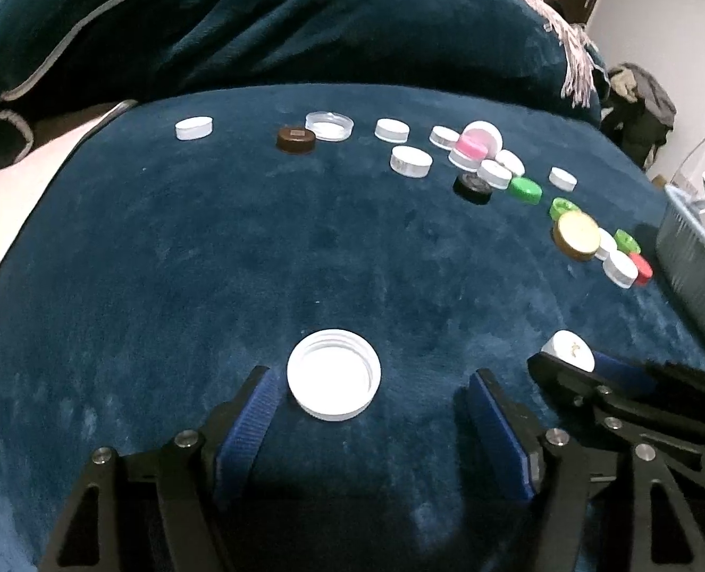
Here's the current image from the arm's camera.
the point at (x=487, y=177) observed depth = 25 cm
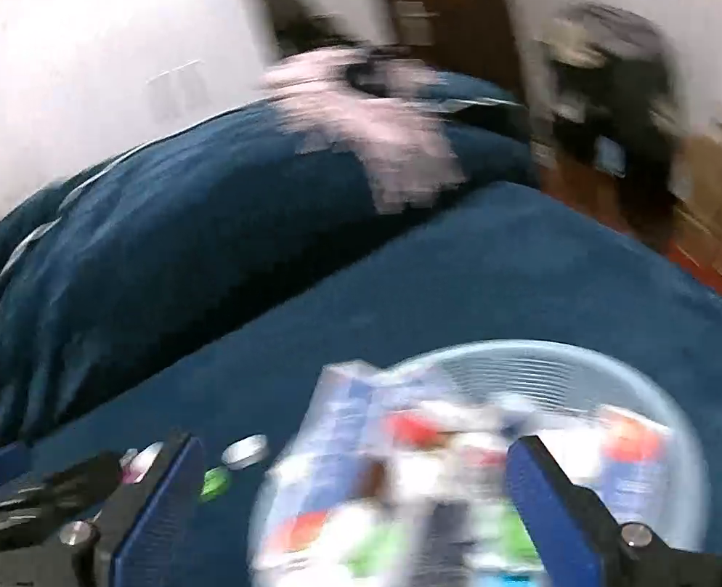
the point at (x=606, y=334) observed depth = 40 cm
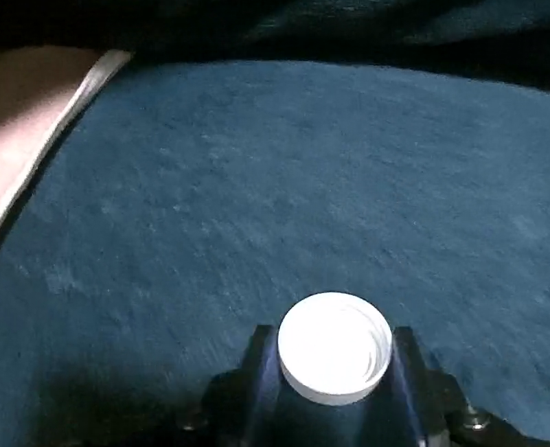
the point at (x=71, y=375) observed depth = 11 cm
